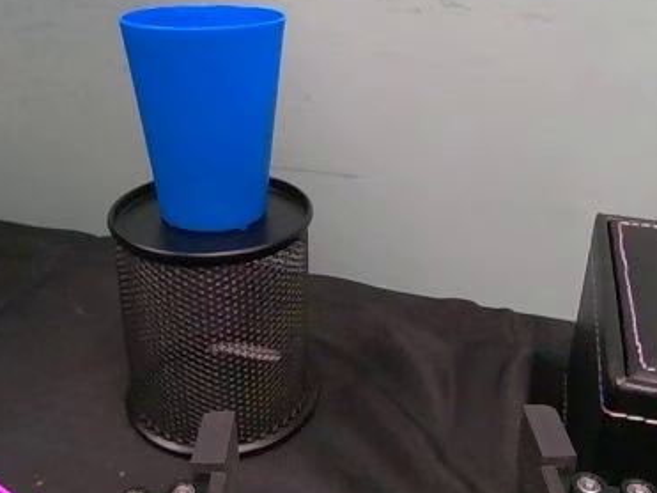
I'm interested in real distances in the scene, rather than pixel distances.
dist the spot at pixel (255, 204) to the spot at pixel (438, 364):
0.136 metres
farther target (the spot at pixel (85, 305), the spot at pixel (255, 204)):
the spot at pixel (85, 305)
viewer distance to the spot at pixel (204, 359):
0.278 metres
the spot at pixel (438, 364) range from camera:
0.358 metres
direct distance the spot at pixel (356, 195)–the spot at pixel (491, 31):
0.220 metres
nearer the camera, the spot at pixel (491, 31) or the spot at pixel (356, 195):
the spot at pixel (491, 31)
distance from camera to the spot at pixel (22, 112):
0.825 metres
